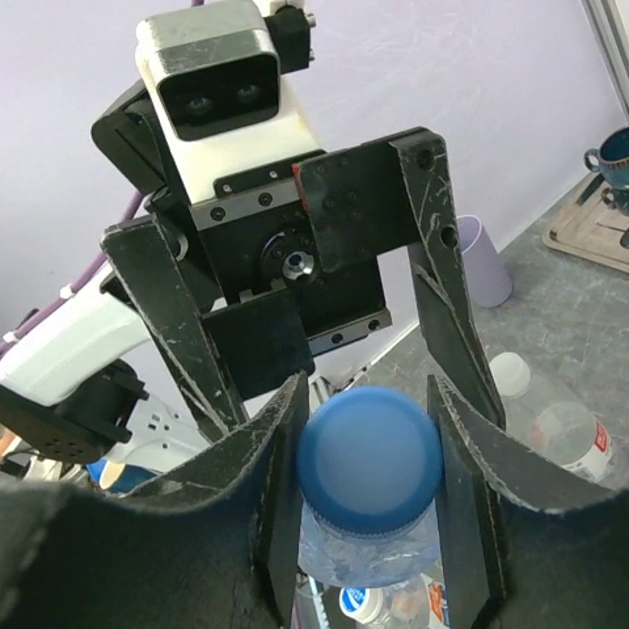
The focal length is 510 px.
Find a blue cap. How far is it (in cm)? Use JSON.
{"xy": [370, 446], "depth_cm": 11.1}
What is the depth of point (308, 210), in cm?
21.1
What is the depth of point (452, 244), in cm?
21.6
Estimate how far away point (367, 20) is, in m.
0.683
